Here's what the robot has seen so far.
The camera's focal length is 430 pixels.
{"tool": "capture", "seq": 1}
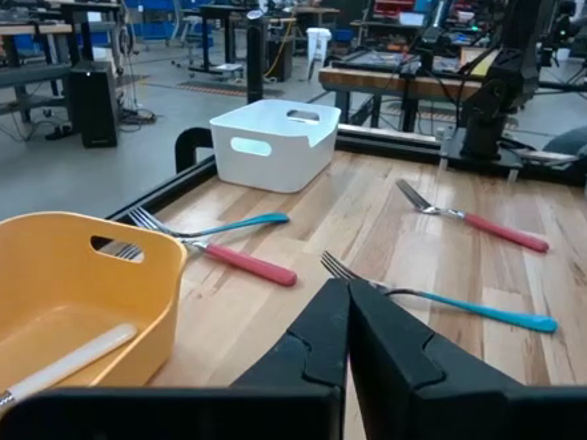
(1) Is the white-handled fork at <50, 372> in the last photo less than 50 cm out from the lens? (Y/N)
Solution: Y
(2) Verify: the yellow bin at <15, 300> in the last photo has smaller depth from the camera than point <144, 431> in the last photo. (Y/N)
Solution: N
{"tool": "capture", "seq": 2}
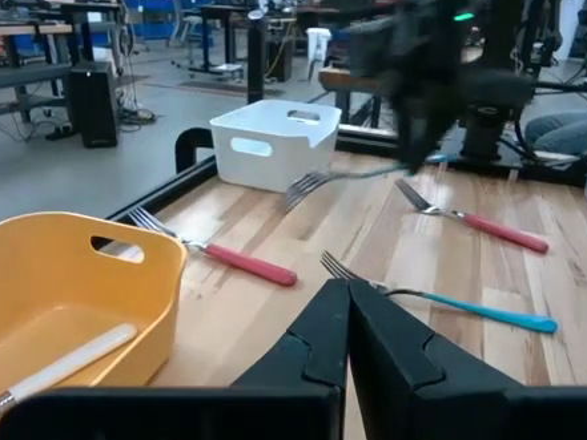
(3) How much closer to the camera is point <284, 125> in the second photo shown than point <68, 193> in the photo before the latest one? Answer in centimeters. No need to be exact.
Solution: 194 cm
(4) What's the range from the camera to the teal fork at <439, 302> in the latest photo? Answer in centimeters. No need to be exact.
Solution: around 36 cm
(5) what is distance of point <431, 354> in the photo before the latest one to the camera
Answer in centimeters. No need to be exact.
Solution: around 7 cm
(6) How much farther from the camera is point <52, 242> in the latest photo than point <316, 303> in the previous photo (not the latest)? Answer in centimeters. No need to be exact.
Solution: 23 cm
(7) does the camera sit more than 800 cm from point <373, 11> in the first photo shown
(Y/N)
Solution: N
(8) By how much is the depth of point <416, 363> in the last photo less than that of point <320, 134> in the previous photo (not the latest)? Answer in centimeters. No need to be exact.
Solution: 56 cm
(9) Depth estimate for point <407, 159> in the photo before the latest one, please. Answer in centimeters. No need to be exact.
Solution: around 72 cm
